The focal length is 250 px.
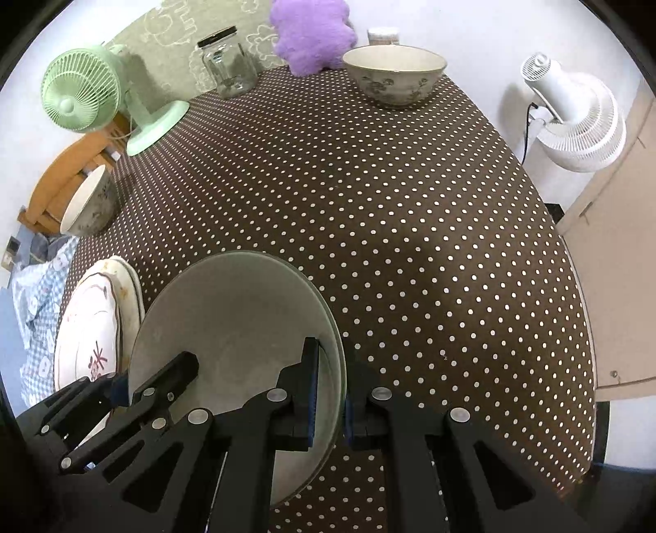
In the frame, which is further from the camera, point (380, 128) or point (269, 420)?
point (380, 128)

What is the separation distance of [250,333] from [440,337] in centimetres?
12.3

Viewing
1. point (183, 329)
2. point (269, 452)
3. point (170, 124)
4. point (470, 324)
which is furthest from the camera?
point (170, 124)

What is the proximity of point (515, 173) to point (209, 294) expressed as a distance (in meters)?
0.299

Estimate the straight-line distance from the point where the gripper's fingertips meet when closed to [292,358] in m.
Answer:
0.020

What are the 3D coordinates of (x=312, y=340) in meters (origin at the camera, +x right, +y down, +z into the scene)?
(-0.006, 0.026, 0.108)

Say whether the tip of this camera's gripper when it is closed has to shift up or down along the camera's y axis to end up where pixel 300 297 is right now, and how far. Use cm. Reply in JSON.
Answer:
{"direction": "up", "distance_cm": 2.9}

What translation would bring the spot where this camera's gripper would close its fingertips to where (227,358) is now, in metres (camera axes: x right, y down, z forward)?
(-0.062, 0.011, 0.013)

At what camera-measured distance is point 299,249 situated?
0.199 meters

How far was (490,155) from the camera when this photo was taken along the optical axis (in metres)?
0.207

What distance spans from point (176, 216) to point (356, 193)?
0.201 m

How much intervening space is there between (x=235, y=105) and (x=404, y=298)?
410 mm

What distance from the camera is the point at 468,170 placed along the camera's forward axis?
0.665ft

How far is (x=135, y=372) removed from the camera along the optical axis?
0.107 meters

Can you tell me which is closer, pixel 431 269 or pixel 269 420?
pixel 269 420

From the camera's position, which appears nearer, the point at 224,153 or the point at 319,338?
the point at 319,338

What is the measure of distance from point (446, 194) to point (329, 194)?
105 mm

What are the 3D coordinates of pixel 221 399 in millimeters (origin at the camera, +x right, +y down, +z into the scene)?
(-63, 71, 131)

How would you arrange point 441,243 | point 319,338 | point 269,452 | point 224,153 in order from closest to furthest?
point 269,452 → point 319,338 → point 441,243 → point 224,153

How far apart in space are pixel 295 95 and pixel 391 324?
35.3cm

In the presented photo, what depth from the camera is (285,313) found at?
0.130m

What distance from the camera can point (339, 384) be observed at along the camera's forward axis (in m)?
0.085

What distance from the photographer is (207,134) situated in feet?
1.017

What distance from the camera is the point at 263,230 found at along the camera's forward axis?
21.3 centimetres

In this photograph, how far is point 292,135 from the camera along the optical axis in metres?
0.261

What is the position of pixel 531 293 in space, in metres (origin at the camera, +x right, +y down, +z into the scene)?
(0.162, 0.010, 0.151)

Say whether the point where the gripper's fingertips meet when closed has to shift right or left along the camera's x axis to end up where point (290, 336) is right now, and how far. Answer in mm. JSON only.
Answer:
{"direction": "left", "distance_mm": 20}
